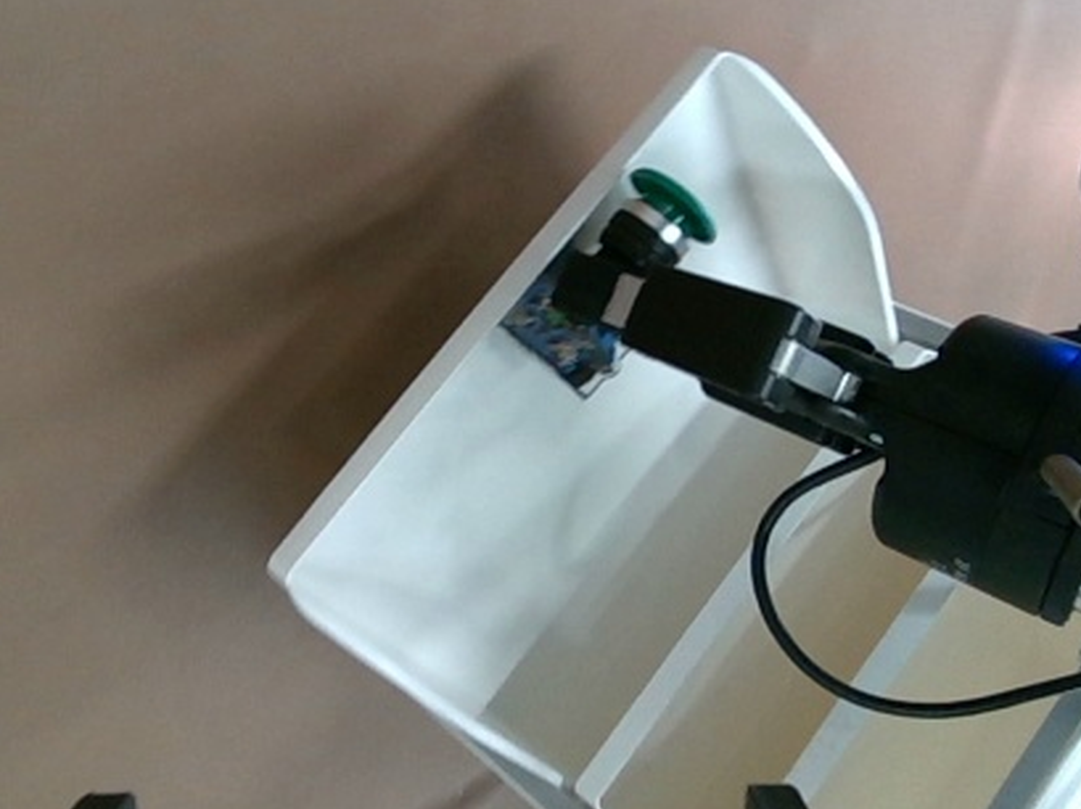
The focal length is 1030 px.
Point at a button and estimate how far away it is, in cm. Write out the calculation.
Position in the image: (664, 204)
Opposite edges: (635, 170), (715, 235)
Span in the image = √((715 - 635)² + (235 - 170)²) = 103 px
True span ≈ 3.8 cm
Depth = focal length · true span / span in the image = 1030 · 3.8 / 103 = 38.0 cm
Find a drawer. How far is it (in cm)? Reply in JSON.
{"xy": [532, 545], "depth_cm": 45.3}
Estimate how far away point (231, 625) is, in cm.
45.5
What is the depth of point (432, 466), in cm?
39.5
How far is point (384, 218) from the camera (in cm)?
40.9
